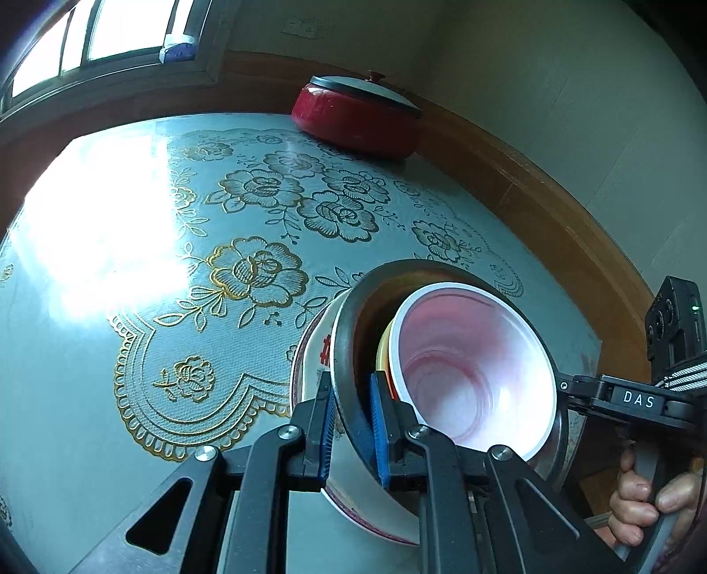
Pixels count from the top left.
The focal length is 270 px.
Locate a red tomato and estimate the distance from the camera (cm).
I don't see a red tomato.
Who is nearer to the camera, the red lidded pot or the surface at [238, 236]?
the surface at [238, 236]
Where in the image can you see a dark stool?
There isn't a dark stool in this view.
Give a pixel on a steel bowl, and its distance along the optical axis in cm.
[398, 270], 16.2 cm
